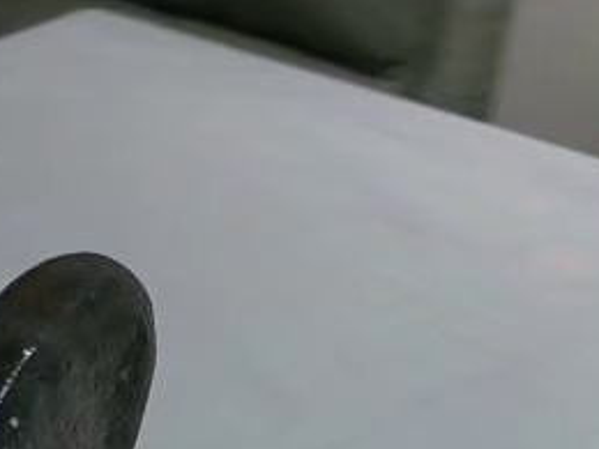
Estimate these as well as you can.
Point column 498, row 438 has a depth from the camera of 30 cm.
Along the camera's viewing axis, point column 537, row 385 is 35 cm out.
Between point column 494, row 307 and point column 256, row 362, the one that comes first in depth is point column 256, row 362.
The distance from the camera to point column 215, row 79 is 73 cm.
